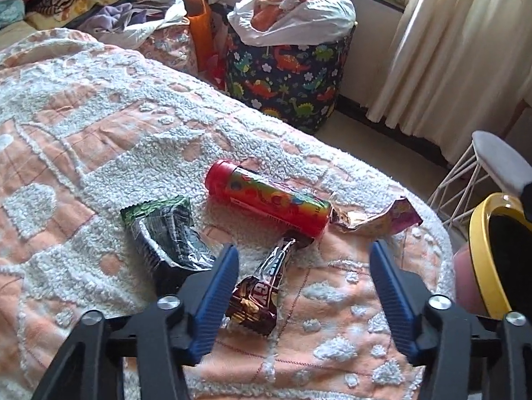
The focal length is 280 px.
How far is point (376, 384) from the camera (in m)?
0.135
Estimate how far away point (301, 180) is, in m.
0.253
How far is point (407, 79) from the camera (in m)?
1.102
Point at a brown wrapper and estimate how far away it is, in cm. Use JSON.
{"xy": [261, 293], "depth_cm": 15.0}
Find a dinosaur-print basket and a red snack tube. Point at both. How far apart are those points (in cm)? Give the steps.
Dinosaur-print basket: at (292, 77), depth ≈ 99.6 cm
Red snack tube: at (268, 201), depth ≈ 19.0 cm
Difference in the image plane ≈ 41.2 cm
Depth difference = 99.6 − 19.0 = 80.6 cm
Total distance = √(difference in the image plane² + depth difference²) = √(41.2² + 80.6²) = 90.5 cm
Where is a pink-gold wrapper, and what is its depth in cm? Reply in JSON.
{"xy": [373, 219], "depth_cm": 22.1}
